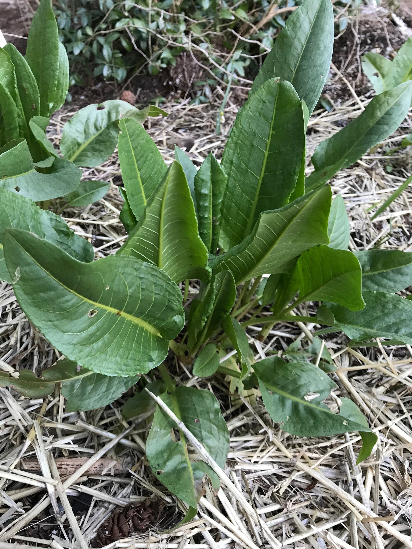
[request] What distance is the green leaf at (x=95, y=304) from the camera at? Answer in a sentence.
[reply] The distance between the lens and the green leaf at (x=95, y=304) is 31.0 cm.
[request] Give me the depth of the small pinecone at (x=129, y=521). Answer in a sentence.
[reply] From the lens, the small pinecone at (x=129, y=521) is about 38.1 cm away.
[request] From this vantage point, how far off is pixel (x=282, y=112)? Answer in a sentence.
[reply] Along the camera's viewing axis, pixel (x=282, y=112) is 35.3 cm out.
[request] How far off is pixel (x=42, y=414) from whoever took this picture? Answer in a sentence.
[reply] Pixel (x=42, y=414) sits 44.1 cm from the camera.
[request] What's the camera depth reading for pixel (x=4, y=216)? Answer in a sentence.
[reply] Pixel (x=4, y=216) appears at a camera distance of 32.8 cm.
[request] Estimate the distance from the camera to pixel (x=27, y=469). Answer in a sentence.
[reply] Measured from the camera, pixel (x=27, y=469) is 40.6 cm away.
[request] Please estimate how far the small pinecone at (x=129, y=521) lies from pixel (x=4, y=216). Answer in a sentence.
[reply] Going straight from the small pinecone at (x=129, y=521) to pixel (x=4, y=216) covers 26.5 cm.
[request] Let me check the distance from pixel (x=27, y=469) to the green leaf at (x=95, y=304). Answer in a sentence.
[reply] Pixel (x=27, y=469) and the green leaf at (x=95, y=304) sit about 19.8 cm from each other.
